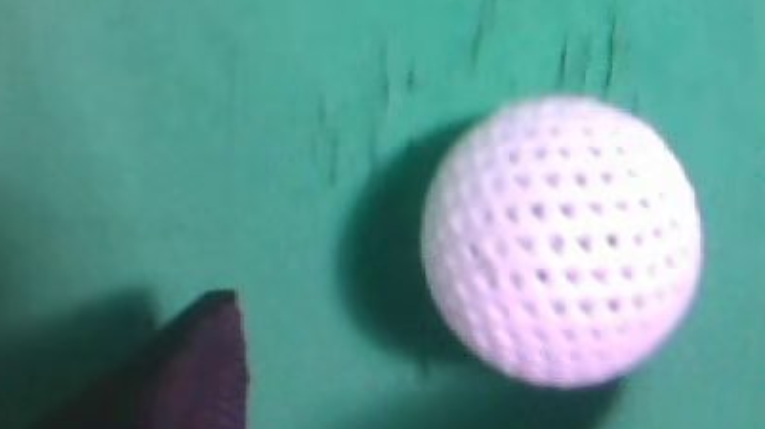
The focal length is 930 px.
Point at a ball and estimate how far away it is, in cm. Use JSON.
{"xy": [561, 235], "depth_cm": 12.9}
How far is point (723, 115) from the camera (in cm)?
15.6
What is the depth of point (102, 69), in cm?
15.4
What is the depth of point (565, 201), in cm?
13.0
